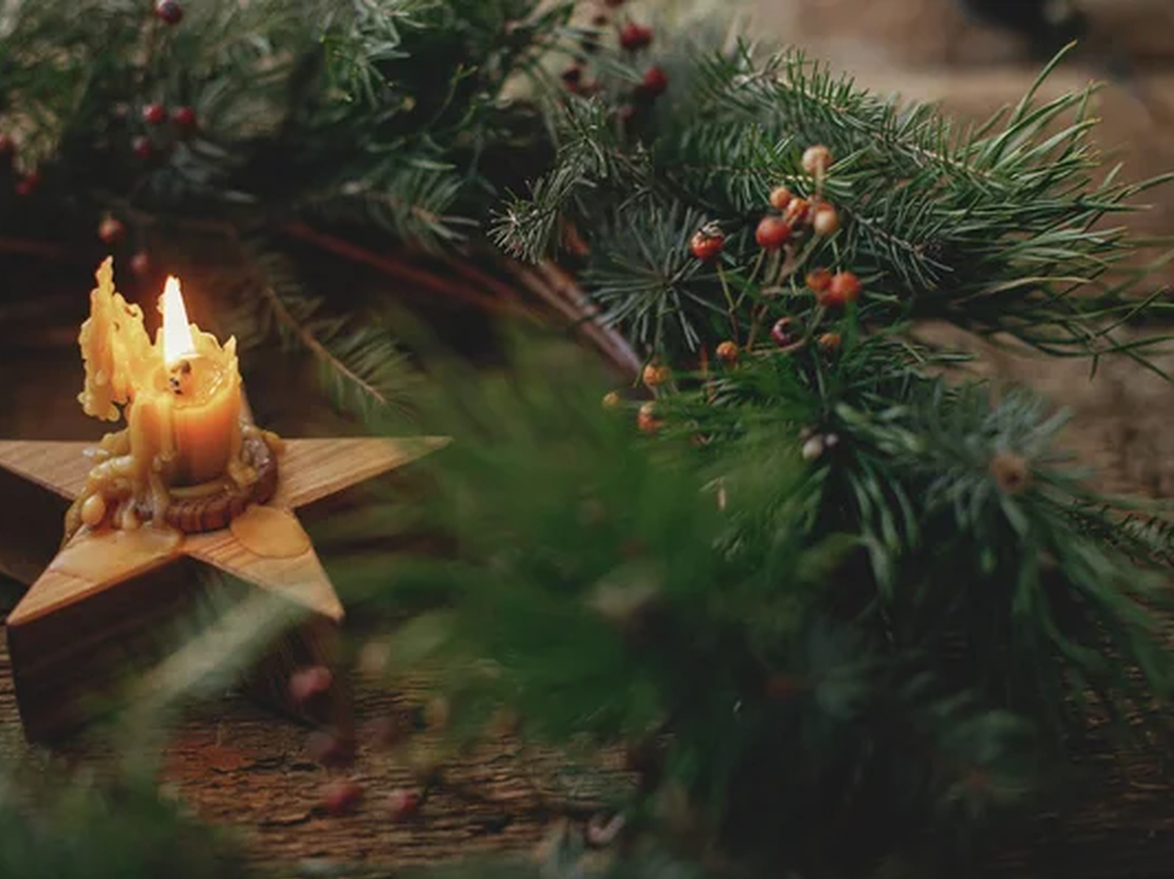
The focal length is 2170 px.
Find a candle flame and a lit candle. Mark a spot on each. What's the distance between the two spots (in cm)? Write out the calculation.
Candle flame: pixel (175, 324), depth ≈ 52.5 cm
Lit candle: pixel (157, 410), depth ≈ 51.8 cm
Gap across the image ≈ 2.1 cm
Depth gap = 52.5 - 51.8 = 0.7 cm
Total distance = √(gap across the image² + depth gap²) = √(2.1² + 0.7²) = 2.2 cm
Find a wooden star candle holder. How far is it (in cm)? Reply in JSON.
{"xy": [157, 554], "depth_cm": 51.6}
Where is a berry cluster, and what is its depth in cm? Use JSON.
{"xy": [774, 283], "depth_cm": 53.2}
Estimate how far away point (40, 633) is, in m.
0.503
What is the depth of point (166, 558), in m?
0.515
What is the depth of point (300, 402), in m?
0.625
